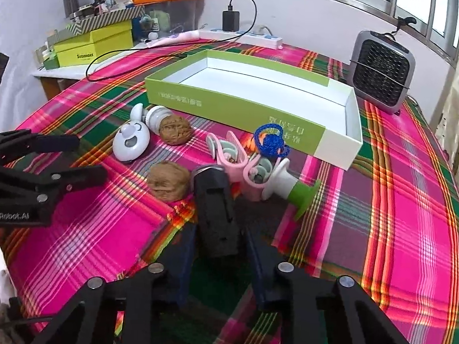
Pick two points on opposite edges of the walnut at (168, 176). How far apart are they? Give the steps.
Physical size ≈ 2.9 cm
Edge pixels: (168, 161), (168, 202)
Size in pixels = 202 − 161 = 41 px
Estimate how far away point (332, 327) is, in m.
0.052
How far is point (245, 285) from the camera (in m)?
0.110
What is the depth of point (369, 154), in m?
0.186
